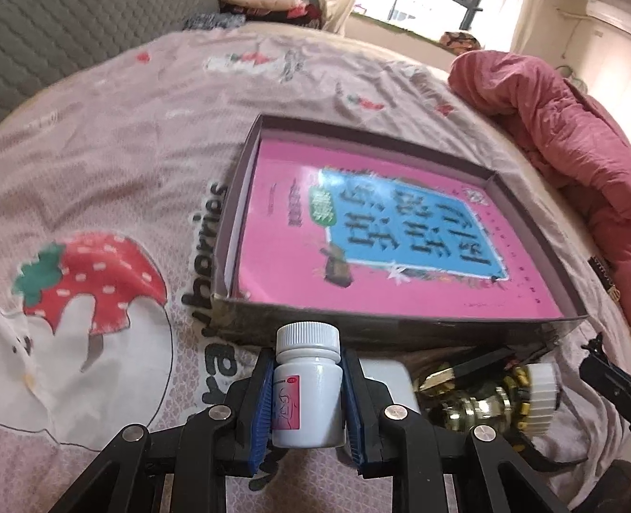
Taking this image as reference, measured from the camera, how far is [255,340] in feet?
0.46

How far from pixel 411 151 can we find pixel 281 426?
311 mm

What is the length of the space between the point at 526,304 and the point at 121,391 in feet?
0.97

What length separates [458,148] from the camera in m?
0.41

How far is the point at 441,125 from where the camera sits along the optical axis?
1.668 ft

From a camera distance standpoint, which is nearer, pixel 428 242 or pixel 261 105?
pixel 428 242

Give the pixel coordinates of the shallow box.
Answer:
(410, 331)

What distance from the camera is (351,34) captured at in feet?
7.14

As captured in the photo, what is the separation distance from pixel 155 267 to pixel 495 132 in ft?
3.03

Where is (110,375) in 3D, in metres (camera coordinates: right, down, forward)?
(-0.099, 0.055, 0.107)

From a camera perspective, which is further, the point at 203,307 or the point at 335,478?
the point at 203,307

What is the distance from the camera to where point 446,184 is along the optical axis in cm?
31.4

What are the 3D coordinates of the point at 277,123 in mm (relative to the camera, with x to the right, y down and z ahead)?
(-38, -137, 279)

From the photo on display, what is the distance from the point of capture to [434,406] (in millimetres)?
136

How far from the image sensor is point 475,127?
0.50 m

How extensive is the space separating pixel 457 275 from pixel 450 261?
0.01 metres

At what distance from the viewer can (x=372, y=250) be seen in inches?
8.09

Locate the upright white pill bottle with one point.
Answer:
(306, 392)

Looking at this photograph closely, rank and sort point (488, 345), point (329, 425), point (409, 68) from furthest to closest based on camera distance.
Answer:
point (409, 68) > point (488, 345) > point (329, 425)
